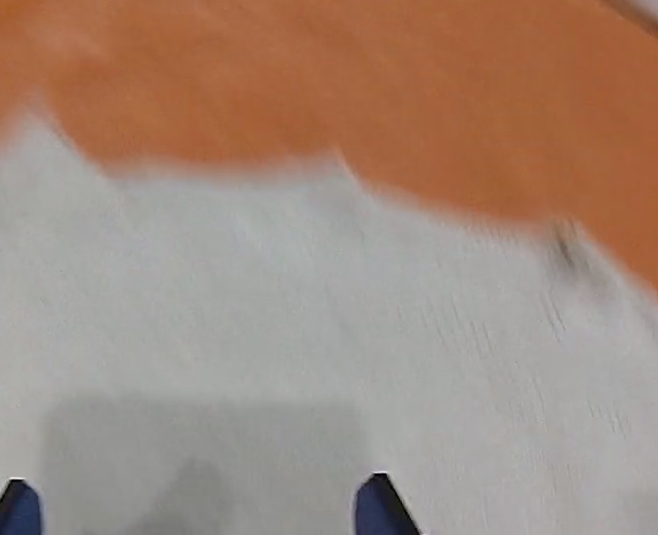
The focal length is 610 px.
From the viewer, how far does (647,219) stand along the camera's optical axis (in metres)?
0.420

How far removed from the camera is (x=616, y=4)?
897 mm

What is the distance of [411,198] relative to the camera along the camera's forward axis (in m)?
0.313

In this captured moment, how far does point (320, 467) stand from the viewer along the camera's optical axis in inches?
7.47

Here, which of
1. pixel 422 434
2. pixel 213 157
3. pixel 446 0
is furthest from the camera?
pixel 446 0

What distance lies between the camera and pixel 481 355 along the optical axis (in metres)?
0.239

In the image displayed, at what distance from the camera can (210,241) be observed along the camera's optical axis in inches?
8.81

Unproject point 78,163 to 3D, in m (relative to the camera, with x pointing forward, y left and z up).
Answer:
(0.227, 0.096, 0.043)

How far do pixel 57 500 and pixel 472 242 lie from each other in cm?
20.8

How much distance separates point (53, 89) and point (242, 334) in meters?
0.161

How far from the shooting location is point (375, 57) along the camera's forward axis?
40.1cm

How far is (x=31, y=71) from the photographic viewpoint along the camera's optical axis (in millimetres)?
270

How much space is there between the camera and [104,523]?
156mm

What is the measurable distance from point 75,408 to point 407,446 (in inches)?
4.29

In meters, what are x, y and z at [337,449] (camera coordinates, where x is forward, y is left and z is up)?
(0.195, -0.004, -0.058)

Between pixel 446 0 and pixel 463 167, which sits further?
pixel 446 0

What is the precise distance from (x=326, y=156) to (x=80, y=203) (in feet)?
0.441

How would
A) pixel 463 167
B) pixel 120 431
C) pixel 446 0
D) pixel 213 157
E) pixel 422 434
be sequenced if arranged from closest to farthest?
pixel 120 431 → pixel 422 434 → pixel 213 157 → pixel 463 167 → pixel 446 0

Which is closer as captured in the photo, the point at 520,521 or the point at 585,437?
the point at 520,521

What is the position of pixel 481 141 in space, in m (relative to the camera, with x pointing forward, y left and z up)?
(0.381, -0.099, 0.080)

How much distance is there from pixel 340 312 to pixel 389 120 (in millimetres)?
167

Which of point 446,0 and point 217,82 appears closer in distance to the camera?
point 217,82
